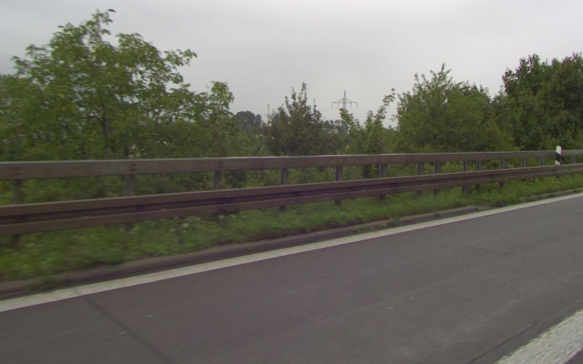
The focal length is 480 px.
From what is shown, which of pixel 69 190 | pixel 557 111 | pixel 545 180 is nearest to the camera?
pixel 69 190

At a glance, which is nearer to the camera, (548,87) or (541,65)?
(548,87)

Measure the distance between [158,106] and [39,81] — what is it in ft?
8.31

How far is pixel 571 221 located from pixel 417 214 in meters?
2.76

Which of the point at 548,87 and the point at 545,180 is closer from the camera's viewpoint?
the point at 545,180

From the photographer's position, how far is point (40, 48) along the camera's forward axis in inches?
412

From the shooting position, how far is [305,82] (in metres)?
22.0

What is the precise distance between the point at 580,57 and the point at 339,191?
103 feet

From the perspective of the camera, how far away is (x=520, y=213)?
32.5 ft

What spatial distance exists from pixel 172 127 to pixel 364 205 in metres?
4.55

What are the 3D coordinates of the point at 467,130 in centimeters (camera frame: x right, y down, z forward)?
(760, -218, 2111)

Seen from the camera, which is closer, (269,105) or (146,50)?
(146,50)

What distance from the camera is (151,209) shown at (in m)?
6.06

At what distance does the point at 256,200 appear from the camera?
7.15 m

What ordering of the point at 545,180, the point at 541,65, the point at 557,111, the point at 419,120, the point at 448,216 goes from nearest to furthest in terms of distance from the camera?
1. the point at 448,216
2. the point at 545,180
3. the point at 419,120
4. the point at 557,111
5. the point at 541,65

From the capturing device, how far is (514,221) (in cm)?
890

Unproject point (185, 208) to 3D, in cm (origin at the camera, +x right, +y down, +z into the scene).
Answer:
(-139, 33, 638)

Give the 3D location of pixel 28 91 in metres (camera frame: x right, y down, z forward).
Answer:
(-5.14, -1.68, 9.20)

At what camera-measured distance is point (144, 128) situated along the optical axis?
36.3ft

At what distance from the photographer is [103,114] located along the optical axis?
450 inches

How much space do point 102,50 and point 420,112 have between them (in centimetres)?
1442

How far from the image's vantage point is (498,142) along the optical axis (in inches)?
804

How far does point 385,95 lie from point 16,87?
9.18 metres
